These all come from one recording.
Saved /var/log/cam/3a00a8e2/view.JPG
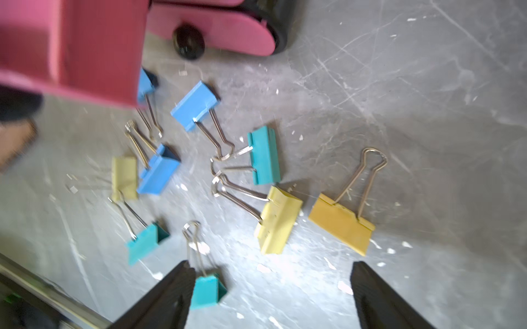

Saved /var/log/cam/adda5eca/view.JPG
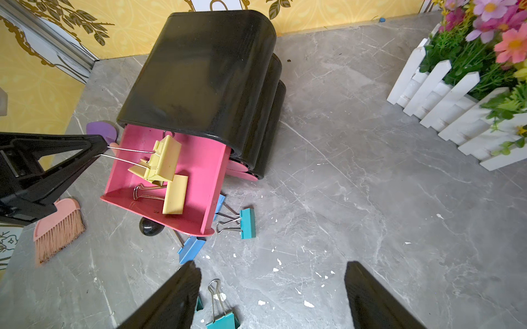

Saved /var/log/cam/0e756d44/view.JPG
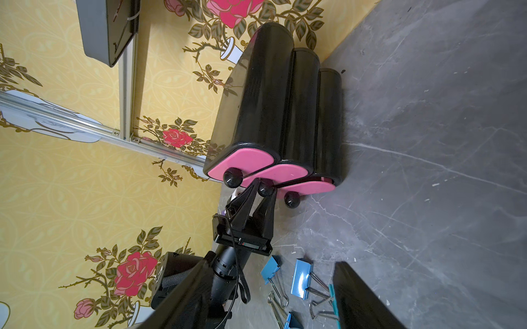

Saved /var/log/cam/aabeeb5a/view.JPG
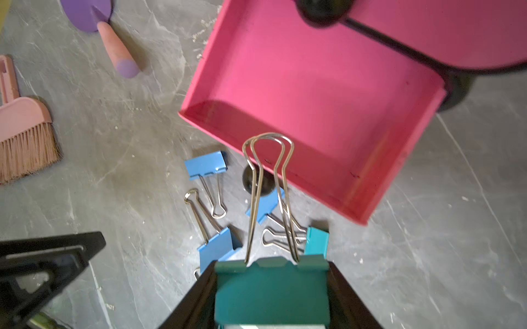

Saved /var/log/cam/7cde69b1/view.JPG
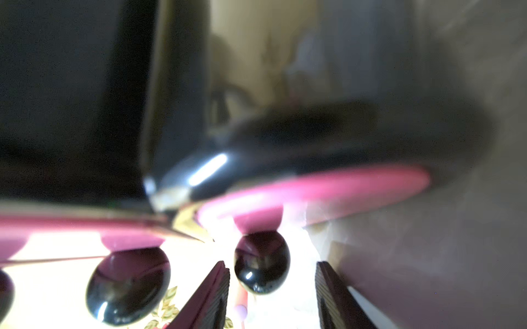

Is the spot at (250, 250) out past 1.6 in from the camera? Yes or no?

Yes

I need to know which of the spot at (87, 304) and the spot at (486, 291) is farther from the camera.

The spot at (87, 304)

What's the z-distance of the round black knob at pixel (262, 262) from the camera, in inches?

3.5 in

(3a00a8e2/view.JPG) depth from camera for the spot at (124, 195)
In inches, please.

9.2 in

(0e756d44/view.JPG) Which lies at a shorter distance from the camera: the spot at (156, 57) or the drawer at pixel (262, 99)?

The drawer at pixel (262, 99)

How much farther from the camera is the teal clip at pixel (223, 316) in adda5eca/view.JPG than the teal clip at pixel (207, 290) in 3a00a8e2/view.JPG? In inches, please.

5.1 in

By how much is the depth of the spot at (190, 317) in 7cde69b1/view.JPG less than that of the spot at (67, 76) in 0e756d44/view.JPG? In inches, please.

18.9 in

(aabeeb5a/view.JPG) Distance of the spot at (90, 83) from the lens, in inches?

11.5 in

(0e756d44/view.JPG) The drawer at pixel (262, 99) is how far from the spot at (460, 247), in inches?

9.7 in

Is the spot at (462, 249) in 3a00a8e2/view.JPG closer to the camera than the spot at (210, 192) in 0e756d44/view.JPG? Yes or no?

Yes

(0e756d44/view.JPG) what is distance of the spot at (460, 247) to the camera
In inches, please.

6.7 in

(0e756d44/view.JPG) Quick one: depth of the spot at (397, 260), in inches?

8.2 in

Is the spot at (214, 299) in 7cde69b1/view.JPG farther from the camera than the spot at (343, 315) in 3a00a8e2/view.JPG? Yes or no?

No

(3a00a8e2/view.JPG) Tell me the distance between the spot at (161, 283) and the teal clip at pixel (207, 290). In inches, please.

5.5 in

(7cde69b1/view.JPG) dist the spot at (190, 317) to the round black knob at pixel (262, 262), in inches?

1.5 in

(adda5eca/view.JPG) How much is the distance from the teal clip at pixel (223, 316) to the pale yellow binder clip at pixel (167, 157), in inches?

10.7 in

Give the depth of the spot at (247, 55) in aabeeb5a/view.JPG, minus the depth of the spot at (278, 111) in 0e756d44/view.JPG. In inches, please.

-1.8 in

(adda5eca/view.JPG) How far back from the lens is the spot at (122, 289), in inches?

14.5 in

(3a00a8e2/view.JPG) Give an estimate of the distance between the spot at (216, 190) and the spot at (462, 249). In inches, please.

8.8 in

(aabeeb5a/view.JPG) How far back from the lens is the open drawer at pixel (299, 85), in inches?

7.2 in

